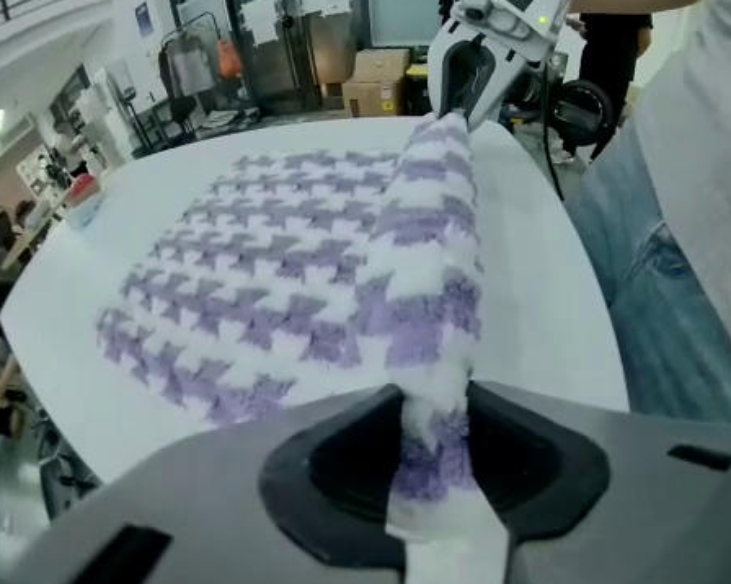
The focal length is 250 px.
From the camera, how far is point column 578, row 291? In m, please. Round it. Format: JSON
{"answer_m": 0.15}

From the camera, how far is point column 421, row 395? In m, please. Round it. Format: JSON
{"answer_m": 0.10}

From the camera, how far is point column 571, row 98? In m, please. Round it. Format: JSON
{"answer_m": 1.13}

From the camera, how far is point column 379, row 124? In m, please. Round it. Format: JSON
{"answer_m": 0.38}

